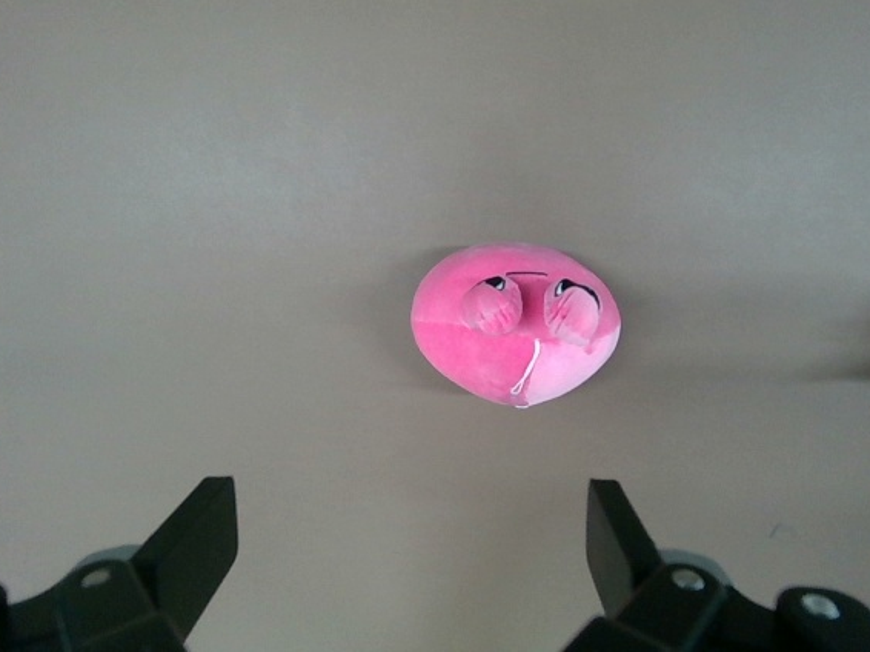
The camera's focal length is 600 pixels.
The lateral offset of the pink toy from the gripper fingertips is 5.9 centimetres to the right.
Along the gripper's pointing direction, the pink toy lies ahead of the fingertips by 29.4 centimetres.
